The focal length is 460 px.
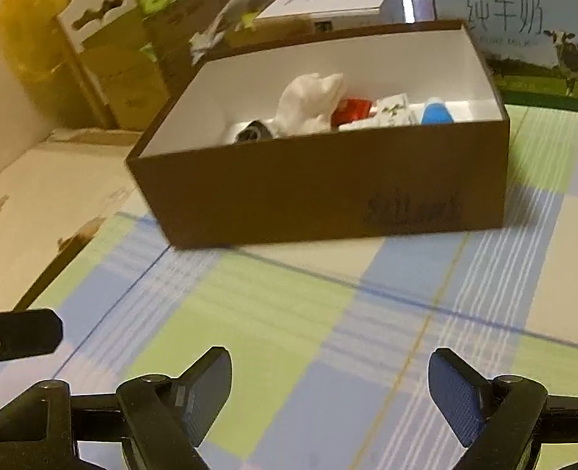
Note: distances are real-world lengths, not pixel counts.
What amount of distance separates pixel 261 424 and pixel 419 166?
241 millimetres

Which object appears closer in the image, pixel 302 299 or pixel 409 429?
pixel 409 429

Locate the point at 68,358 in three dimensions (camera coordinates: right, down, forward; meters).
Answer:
(-0.223, 0.121, 0.421)

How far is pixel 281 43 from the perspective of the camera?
56.7 centimetres

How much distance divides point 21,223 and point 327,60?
1.10 meters

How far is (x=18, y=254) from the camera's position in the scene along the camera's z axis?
3.697 ft

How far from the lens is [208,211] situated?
1.482ft

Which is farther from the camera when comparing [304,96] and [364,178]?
[304,96]

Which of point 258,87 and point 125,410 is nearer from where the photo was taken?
point 125,410

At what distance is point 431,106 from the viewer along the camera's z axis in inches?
20.72

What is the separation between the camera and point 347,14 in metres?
0.56

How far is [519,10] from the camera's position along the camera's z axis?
17.85 inches

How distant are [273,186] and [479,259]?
0.20 m

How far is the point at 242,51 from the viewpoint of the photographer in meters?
0.58

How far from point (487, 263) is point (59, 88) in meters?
1.63

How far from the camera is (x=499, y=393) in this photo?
0.09 metres

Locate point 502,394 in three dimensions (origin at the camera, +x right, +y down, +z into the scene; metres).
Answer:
(0.044, 0.033, 0.086)

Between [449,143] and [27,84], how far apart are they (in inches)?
67.60

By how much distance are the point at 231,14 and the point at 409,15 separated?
0.63 m

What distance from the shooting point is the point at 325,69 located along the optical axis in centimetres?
58.0

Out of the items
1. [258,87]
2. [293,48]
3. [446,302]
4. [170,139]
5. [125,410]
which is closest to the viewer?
[125,410]

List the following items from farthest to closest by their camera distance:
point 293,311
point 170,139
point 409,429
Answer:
point 170,139
point 293,311
point 409,429

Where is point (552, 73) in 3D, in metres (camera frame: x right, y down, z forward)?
(0.322, -0.204, 0.489)
